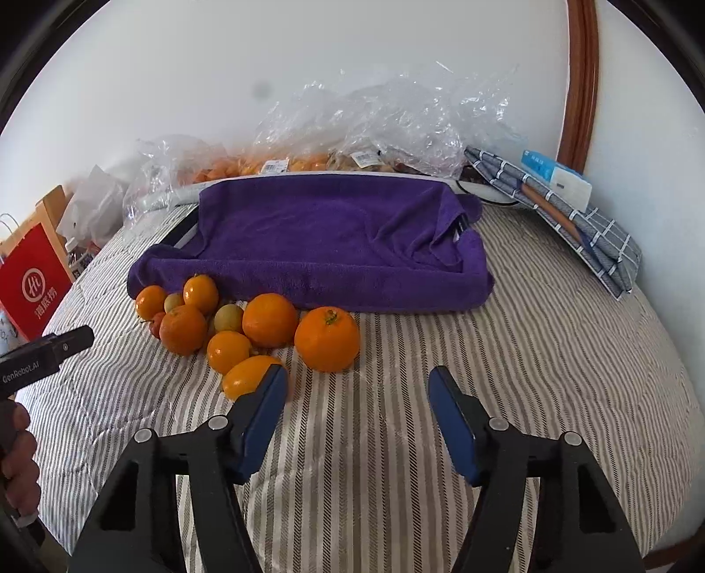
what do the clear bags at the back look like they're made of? They look like thin transparent plastic.
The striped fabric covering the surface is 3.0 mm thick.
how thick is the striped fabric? The striped fabric is 3.0 mm thick.
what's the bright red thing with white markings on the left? It's a red bag with a white logo and lettering.
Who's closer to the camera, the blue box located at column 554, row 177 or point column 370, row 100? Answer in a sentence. It's the blue box located at column 554, row 177.
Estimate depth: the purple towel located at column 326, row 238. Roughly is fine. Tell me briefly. Depth: 0.28 metres.
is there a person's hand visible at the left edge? Yes, partly in view.
